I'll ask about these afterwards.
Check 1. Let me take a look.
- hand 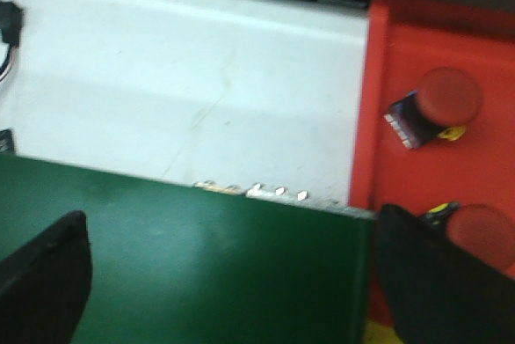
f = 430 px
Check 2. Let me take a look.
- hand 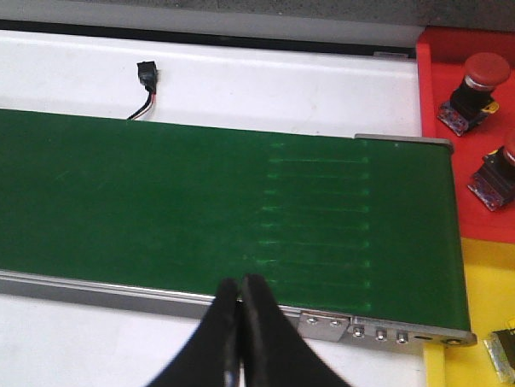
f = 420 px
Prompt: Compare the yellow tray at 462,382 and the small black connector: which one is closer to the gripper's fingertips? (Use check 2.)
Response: yellow tray

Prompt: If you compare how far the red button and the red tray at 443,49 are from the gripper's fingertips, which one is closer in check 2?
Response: red button

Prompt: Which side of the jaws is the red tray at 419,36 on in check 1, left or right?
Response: right

